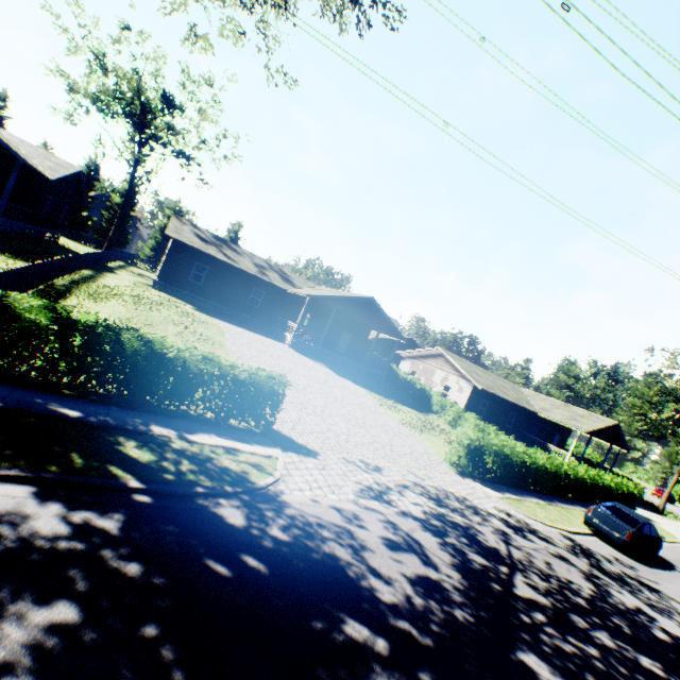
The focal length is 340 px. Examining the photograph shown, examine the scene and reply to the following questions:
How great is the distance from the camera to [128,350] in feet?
27.3

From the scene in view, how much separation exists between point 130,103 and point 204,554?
43.9m

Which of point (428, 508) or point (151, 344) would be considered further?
point (428, 508)

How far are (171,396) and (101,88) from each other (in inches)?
1638

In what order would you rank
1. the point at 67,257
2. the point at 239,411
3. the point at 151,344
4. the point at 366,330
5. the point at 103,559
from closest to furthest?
1. the point at 103,559
2. the point at 151,344
3. the point at 239,411
4. the point at 67,257
5. the point at 366,330

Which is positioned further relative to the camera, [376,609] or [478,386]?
[478,386]

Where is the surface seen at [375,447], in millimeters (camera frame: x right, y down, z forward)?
(1498, 4537, 14305)

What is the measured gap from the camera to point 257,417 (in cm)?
1069

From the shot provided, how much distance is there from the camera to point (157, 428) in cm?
813

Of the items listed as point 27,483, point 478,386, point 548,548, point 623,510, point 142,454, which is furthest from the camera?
point 478,386

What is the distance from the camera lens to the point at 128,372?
853 centimetres

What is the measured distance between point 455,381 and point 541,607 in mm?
25738

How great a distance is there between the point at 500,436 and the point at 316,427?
56.6ft

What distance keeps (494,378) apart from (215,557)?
3722 centimetres

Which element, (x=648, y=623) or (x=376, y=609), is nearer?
(x=376, y=609)

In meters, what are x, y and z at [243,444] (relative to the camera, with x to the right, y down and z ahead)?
(-2.62, 2.85, 9.25)

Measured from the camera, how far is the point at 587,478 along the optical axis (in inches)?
871

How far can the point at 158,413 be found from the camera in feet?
29.2

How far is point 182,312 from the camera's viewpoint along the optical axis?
20.1 metres

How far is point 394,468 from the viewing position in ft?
42.5

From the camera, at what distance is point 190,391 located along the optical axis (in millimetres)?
9430

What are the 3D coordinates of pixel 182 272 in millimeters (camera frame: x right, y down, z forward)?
(-12370, -5290, 26656)

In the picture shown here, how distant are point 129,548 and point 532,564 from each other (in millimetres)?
10360
